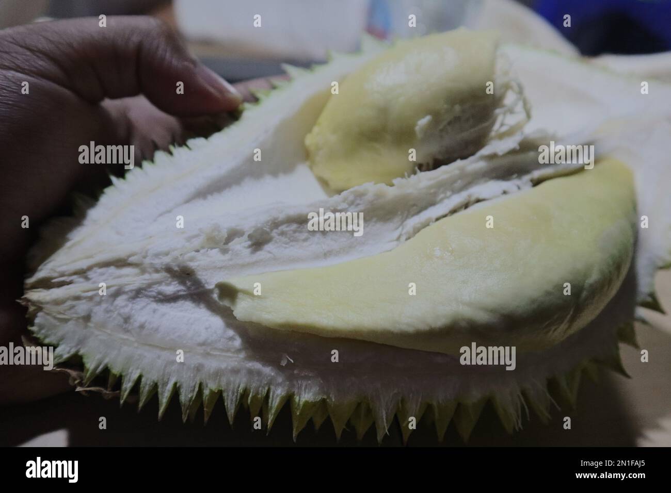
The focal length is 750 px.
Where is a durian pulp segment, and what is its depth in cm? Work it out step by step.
Position in the image: (469, 274)
Edge pixels: (237, 317), (633, 236)
Size in pixels = sqrt((633 - 237)^2 + (317 - 236)^2) = 404 px
Real size: about 12.0 cm
Distance = focal length * real size / size in pixels = 750 * 12.0 / 404 = 22.3 cm
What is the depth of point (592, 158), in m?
0.265
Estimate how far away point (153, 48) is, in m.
0.262
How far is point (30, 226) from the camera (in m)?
0.237
